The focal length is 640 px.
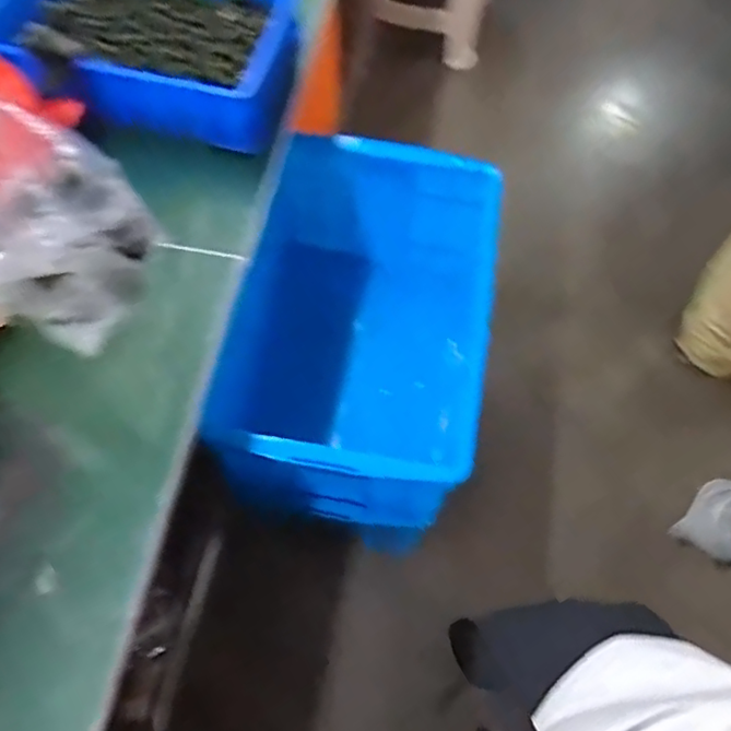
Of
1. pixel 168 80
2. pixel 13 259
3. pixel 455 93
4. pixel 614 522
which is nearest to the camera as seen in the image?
pixel 13 259

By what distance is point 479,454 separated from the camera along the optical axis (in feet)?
4.844

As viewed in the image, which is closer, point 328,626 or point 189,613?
point 189,613

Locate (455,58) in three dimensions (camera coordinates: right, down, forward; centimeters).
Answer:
(26.6, -91.0, 189.8)

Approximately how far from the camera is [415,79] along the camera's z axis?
6.382 ft

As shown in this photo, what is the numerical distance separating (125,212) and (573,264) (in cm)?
135.1

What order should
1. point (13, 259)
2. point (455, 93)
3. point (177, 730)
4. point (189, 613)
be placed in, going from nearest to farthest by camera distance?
point (13, 259), point (177, 730), point (189, 613), point (455, 93)

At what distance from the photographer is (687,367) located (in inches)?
58.89

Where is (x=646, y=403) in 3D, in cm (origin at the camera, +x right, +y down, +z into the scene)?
(66.7, 9.1, 150.4)

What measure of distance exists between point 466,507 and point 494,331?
0.442 meters

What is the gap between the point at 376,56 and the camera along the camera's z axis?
6.244 ft

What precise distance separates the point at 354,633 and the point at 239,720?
0.916 ft

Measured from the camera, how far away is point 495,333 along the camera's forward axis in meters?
1.567

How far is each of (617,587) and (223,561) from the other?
2.755 feet

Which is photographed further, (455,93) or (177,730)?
(455,93)

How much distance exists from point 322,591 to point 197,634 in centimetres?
27.1

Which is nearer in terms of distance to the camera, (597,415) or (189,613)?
(189,613)

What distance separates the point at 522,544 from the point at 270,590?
21.87 inches

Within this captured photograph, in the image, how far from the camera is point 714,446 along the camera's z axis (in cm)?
144.7

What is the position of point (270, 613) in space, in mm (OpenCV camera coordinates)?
(-188, 491, 1252)

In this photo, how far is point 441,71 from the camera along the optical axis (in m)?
1.935

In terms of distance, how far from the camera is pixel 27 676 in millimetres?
732

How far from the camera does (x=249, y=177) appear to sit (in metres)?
0.946
